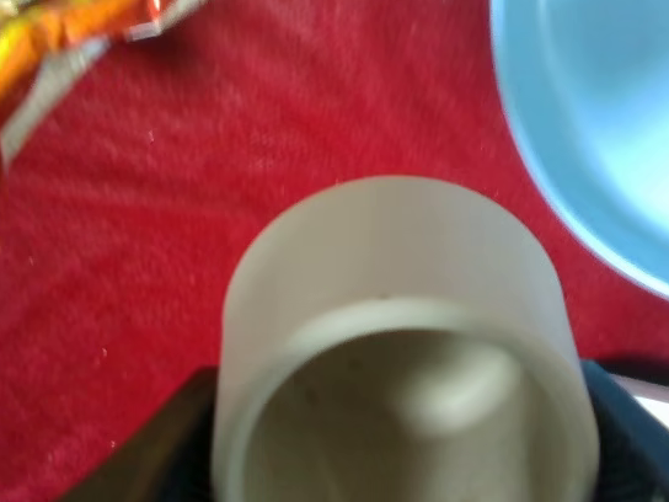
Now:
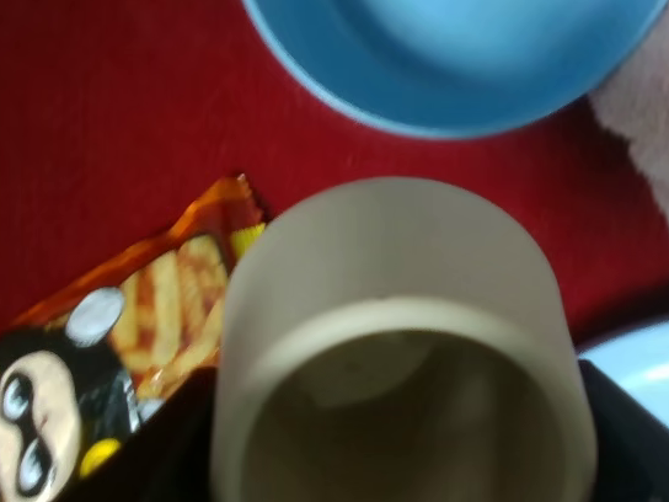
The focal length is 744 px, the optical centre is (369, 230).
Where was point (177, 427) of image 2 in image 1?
on the gripper
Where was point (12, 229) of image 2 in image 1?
out of view
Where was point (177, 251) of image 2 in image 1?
out of view
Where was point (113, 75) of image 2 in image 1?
out of view
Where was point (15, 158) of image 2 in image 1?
out of view
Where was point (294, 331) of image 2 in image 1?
moved
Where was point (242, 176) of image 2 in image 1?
out of view
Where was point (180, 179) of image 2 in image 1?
out of view
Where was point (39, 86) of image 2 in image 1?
out of view
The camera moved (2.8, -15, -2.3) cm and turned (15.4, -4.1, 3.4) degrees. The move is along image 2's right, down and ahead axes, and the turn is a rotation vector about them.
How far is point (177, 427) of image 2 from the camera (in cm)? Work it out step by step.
Same point in image 1: it moves with the camera, so can't triangulate
Depth by eye ≈ 8.6 cm
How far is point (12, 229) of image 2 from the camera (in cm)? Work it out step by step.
Same point in image 1: out of view, so can't triangulate
Depth by eye ≈ 25.2 cm
